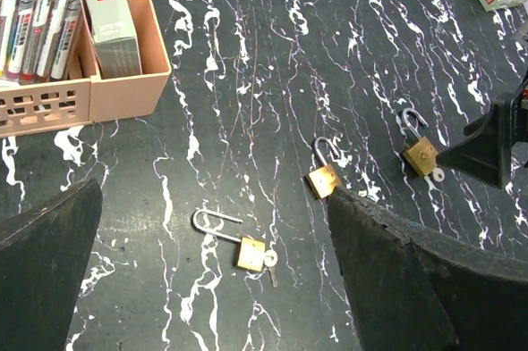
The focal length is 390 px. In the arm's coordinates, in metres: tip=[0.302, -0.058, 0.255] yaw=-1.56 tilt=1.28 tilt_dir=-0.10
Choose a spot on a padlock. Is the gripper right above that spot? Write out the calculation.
Padlock: pixel (322, 177)
Spot straight below the gripper: (126, 250)
Offset right in the picture ≈ 0.214 m
Offset up in the picture ≈ 0.087 m
Picture right, in the arm's axes = (cos(yaw), sin(yaw)) = (cos(-1.56), sin(-1.56)) = (0.011, -1.000)
Picture up, in the arm's axes = (-sin(yaw), cos(yaw)) = (1.000, 0.011)
Move = offset right × picture right + offset up × picture up = 0.214 × (0.011, -1.000) + 0.087 × (1.000, 0.011) = (0.089, -0.213) m
Target = tip + move = (0.302, -0.058) + (0.089, -0.213) = (0.391, -0.271) m
Length of the move = √(0.089² + (-0.213)²) = 0.231 m
Lined up (within 0.02 m)? 0.231 ≥ 0.02, so no
